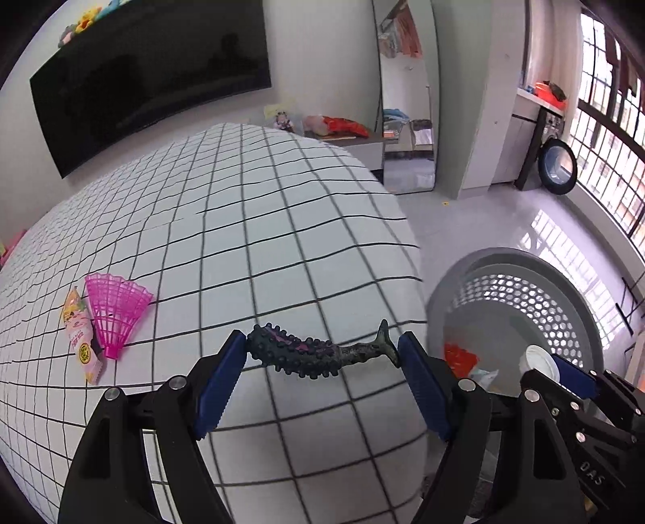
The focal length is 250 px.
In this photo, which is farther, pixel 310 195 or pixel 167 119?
pixel 167 119

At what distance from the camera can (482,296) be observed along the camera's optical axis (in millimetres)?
293

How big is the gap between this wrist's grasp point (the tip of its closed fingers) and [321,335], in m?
0.038

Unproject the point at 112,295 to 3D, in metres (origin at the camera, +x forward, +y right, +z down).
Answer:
(0.148, -0.173, 0.021)

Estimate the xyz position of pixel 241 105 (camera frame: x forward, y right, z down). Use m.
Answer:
(1.072, -0.440, -0.889)

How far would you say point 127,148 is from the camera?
3.108ft

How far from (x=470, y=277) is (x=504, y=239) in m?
1.411

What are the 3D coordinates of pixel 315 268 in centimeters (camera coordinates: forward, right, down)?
(20.4, -0.6, -0.1)

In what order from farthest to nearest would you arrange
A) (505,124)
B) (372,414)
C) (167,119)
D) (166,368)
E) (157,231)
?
(505,124) > (167,119) > (157,231) > (166,368) > (372,414)

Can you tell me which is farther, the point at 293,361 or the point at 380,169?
the point at 380,169

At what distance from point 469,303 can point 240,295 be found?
0.291m

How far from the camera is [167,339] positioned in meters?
0.166

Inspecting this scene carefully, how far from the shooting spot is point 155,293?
19.6cm

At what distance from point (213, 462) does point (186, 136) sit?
4.828 ft

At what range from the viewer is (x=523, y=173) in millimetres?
1521

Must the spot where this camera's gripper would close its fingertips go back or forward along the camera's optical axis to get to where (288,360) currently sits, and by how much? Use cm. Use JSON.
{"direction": "back", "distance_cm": 2.4}

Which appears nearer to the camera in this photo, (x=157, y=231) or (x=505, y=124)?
(x=157, y=231)

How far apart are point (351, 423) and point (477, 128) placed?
160.7 centimetres

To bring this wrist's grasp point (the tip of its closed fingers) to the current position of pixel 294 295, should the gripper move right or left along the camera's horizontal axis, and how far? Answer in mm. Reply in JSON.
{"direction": "left", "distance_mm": 22}

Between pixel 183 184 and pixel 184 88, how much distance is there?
1048 millimetres

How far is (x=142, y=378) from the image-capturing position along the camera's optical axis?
5.63 inches

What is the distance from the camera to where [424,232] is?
1.299 metres

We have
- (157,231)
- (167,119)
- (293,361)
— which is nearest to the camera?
(293,361)

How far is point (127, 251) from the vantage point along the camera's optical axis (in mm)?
236

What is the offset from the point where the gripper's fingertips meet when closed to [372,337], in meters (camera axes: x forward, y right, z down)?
(0.032, 0.034, 0.011)

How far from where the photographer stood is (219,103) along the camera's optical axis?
39.92 inches

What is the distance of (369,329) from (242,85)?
1333 mm
